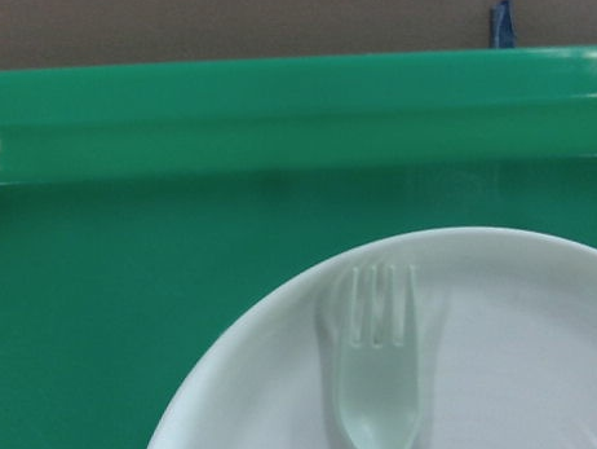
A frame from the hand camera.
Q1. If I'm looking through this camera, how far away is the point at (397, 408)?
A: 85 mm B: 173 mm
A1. B

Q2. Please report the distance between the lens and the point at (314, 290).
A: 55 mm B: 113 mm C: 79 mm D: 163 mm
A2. D

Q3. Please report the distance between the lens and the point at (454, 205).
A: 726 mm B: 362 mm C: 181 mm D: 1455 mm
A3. C

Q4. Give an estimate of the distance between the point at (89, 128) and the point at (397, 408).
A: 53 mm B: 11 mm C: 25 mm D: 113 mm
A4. D

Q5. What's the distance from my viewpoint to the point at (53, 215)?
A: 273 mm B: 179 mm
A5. B

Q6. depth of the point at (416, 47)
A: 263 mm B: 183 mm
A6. B

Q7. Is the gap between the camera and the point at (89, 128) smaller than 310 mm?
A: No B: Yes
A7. B

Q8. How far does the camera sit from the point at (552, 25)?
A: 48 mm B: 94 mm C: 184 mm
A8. C

